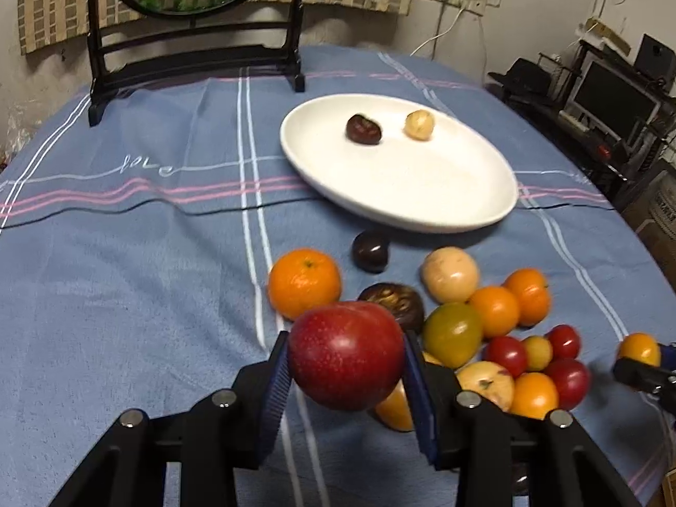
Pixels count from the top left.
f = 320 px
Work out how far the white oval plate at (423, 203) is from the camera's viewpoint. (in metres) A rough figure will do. 0.30 metres
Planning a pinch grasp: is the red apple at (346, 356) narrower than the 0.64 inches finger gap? no
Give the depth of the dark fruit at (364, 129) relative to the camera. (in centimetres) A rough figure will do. 34 centimetres
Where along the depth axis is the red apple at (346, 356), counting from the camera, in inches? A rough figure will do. 4 inches
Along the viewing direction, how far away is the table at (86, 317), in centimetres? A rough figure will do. 17 centimetres
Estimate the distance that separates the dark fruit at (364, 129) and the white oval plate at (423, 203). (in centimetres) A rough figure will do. 11 centimetres
